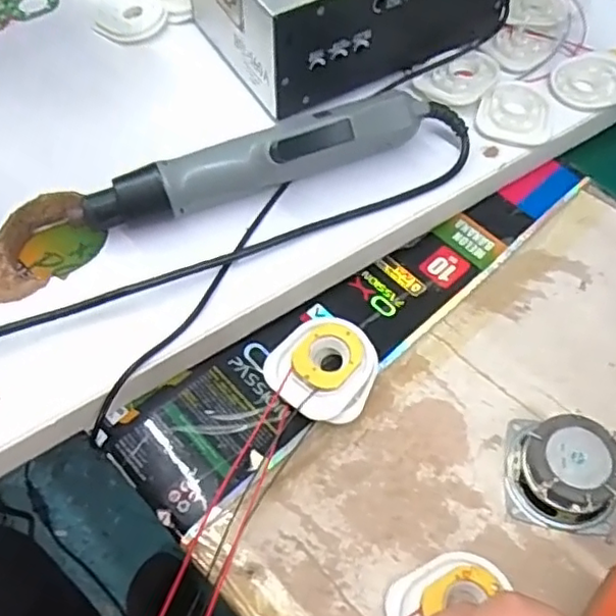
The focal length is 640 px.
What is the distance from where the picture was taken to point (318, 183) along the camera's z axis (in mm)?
402

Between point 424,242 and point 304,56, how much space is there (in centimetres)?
13.7

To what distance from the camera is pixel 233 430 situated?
1.125 ft

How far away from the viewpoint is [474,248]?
0.41m

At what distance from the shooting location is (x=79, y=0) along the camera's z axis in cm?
48.4

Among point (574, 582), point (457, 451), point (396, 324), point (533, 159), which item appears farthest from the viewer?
point (533, 159)

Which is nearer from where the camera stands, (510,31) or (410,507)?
(410,507)

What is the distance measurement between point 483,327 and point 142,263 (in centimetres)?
20.6

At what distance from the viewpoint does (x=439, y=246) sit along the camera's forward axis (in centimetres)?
41.4

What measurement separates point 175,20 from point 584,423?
1.268ft

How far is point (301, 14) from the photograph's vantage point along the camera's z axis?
1.192 ft

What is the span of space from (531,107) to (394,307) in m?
0.17

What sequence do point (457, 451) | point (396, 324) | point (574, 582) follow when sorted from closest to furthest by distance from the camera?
point (574, 582) → point (457, 451) → point (396, 324)

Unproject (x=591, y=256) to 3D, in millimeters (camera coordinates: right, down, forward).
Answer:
(178, -32, 405)

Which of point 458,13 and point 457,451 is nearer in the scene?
point 457,451

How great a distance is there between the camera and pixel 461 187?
0.41m

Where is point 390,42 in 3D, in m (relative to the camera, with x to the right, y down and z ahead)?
(0.054, -0.175, 0.423)

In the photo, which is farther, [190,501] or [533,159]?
[533,159]

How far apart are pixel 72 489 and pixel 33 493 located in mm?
63

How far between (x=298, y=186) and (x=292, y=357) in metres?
0.11

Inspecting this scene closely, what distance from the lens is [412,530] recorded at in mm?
321

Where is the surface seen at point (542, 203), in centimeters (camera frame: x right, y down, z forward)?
(15.6, -6.9, 42.8)

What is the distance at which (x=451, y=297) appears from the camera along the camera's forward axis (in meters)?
0.40
